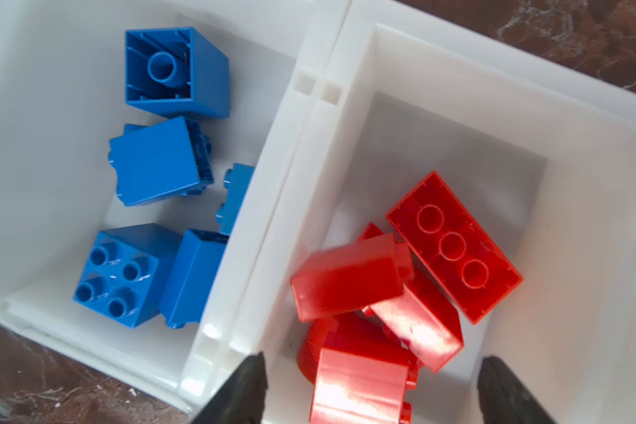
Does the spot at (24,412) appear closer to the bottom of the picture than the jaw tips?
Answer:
yes
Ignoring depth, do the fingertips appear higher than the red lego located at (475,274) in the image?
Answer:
no
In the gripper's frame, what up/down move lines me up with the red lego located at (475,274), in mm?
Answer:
down 31 millimetres
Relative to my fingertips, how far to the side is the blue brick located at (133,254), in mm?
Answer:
left 104 millimetres
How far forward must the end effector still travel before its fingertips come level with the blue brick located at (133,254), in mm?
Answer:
65 millimetres
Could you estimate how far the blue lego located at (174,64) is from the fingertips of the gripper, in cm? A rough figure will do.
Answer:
14 centimetres
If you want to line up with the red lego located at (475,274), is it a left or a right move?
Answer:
right
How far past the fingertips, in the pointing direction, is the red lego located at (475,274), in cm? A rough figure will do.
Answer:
7 centimetres
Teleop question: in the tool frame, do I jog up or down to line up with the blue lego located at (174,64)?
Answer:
up
